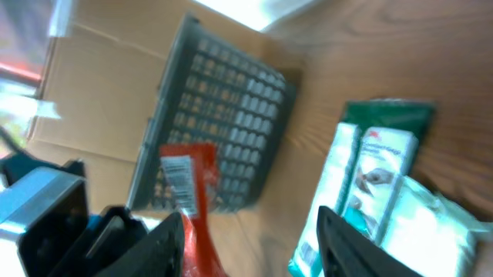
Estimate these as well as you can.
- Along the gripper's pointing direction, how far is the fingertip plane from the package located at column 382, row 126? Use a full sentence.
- Along the gripper's pointing direction, the package located at column 382, row 126 lies ahead of the fingertips by 23.0 cm.
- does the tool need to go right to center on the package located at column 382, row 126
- Yes
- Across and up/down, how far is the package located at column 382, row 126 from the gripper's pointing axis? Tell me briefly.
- Move 17.9 cm right and 5.0 cm down.
